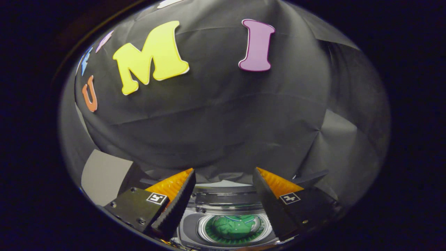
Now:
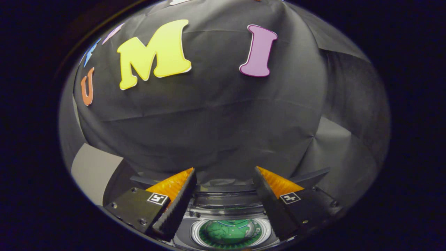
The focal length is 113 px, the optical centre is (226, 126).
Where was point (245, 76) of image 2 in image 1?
[245, 72]
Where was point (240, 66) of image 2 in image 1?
[239, 62]
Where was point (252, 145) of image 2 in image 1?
[257, 139]
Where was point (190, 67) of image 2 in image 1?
[188, 68]
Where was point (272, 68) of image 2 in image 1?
[273, 61]
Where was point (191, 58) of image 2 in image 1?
[187, 59]
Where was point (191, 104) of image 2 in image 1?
[194, 103]
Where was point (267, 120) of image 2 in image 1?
[271, 114]
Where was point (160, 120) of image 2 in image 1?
[166, 120]
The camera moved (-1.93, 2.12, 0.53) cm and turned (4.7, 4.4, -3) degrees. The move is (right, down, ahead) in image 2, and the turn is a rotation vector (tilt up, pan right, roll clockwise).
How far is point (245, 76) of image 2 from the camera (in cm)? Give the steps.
Match in image 1: (245, 72)
Lens distortion: too large to triangulate
Depth ≈ 38.8 cm
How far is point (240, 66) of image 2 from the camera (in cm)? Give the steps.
Match in image 1: (239, 62)
Lens distortion: too large to triangulate
Depth ≈ 35.5 cm
